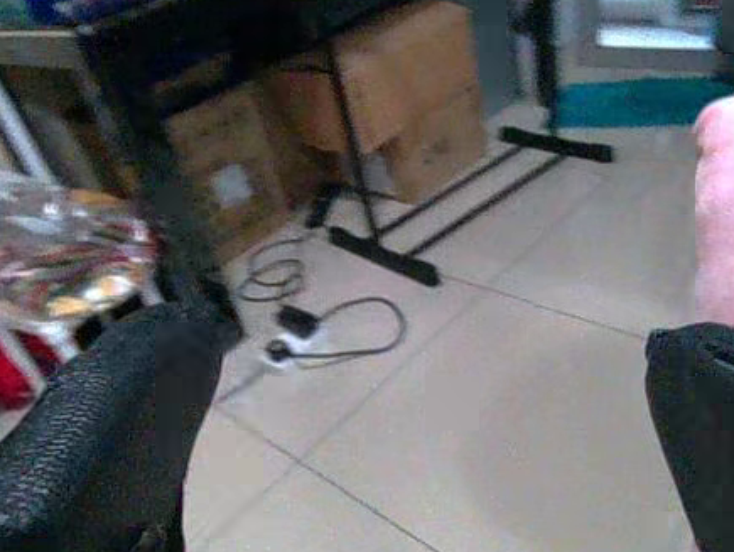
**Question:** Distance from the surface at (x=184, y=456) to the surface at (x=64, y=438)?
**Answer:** 0.022 m

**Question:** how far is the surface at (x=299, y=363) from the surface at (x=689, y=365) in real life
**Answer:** 1.303 m

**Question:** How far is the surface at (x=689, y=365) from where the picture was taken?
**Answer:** 0.086 m

